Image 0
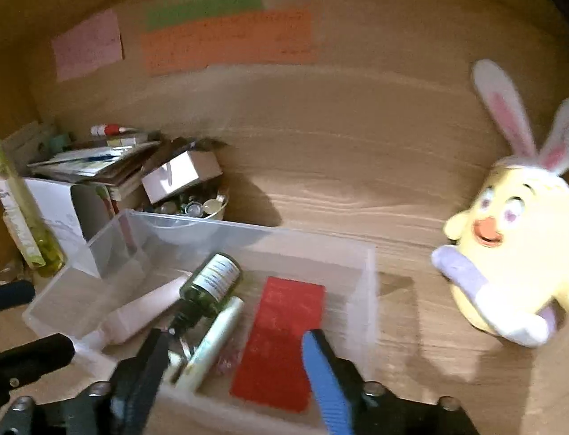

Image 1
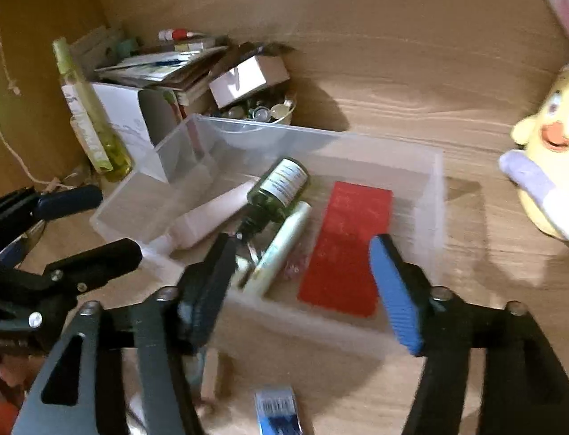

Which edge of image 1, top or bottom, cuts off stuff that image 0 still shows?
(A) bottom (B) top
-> B
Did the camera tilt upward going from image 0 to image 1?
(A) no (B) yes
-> A
